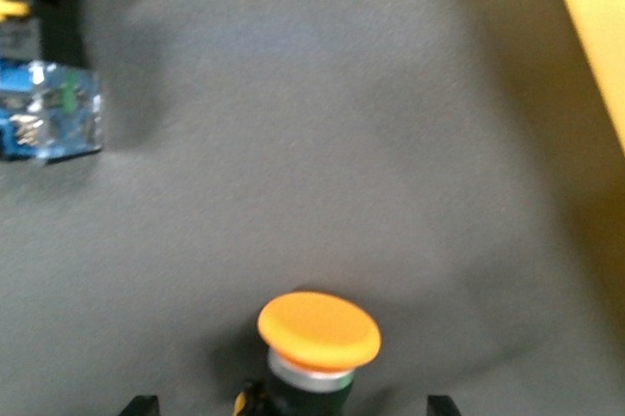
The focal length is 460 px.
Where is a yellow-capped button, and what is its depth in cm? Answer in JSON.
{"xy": [320, 331], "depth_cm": 14.6}
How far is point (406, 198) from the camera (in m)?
0.156
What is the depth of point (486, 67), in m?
0.145
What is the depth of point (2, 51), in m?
0.106
